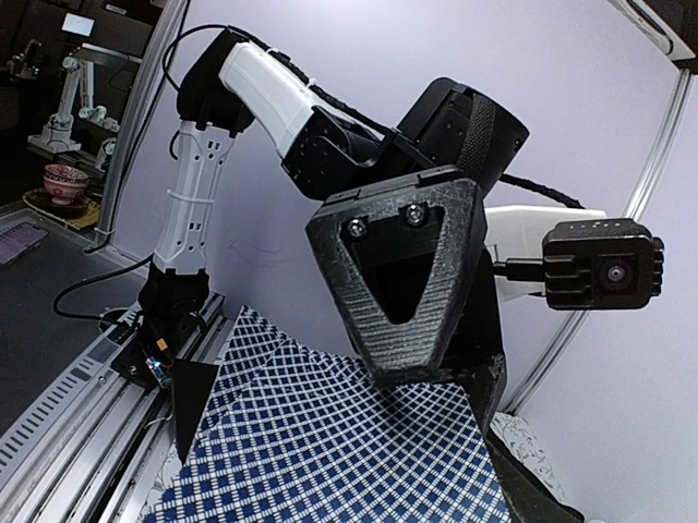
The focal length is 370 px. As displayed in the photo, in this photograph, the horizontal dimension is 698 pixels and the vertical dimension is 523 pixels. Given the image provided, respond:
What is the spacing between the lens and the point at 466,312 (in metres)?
0.152

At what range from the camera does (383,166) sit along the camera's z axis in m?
0.231

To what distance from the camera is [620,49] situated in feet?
1.823

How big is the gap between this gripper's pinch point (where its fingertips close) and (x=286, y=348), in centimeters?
4.0

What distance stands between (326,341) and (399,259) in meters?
0.665

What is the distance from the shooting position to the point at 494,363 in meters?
0.150

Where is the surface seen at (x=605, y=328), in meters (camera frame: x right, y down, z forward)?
(0.544, 0.147, 0.656)

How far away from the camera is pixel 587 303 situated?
0.138m

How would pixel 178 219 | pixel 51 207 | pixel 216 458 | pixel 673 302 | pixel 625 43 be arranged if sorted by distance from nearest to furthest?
pixel 216 458 → pixel 178 219 → pixel 673 302 → pixel 625 43 → pixel 51 207

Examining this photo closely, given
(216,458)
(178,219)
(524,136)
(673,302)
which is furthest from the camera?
(673,302)

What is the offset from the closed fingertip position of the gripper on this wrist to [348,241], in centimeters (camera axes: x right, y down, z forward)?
(-0.2, -5.8, 3.0)

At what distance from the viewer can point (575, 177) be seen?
652mm

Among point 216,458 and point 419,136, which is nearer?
point 216,458

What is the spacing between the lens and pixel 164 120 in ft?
2.009

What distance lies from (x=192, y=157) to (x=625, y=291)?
1.435 feet

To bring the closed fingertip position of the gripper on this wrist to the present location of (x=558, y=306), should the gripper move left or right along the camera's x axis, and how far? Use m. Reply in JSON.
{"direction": "right", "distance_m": 0.090}

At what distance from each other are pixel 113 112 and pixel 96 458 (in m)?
1.091

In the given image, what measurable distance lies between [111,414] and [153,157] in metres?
0.483

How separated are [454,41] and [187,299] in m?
0.612

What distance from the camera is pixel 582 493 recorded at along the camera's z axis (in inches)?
20.20

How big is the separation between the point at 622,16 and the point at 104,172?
1429 mm

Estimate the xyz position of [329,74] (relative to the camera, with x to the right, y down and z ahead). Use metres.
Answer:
(-0.037, -0.324, 0.596)

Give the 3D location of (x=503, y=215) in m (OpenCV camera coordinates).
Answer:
(0.070, -0.020, 0.160)

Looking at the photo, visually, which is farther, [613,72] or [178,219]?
[613,72]

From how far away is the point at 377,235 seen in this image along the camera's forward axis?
0.403 feet

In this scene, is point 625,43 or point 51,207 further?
point 51,207

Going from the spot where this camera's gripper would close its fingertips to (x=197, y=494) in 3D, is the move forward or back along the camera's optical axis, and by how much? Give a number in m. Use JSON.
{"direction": "back", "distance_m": 0.035}
